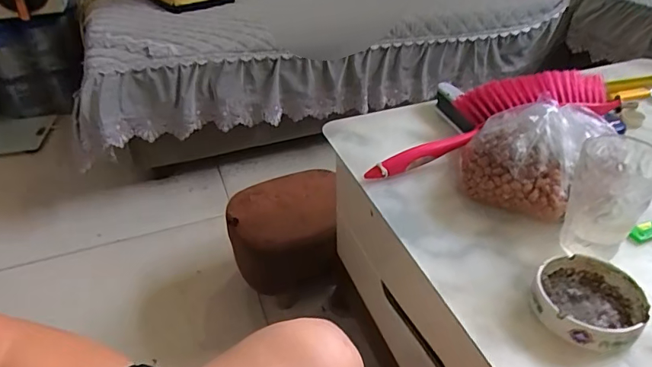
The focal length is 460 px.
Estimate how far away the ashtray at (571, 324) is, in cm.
45.9
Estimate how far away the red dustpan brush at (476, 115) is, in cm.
70.2
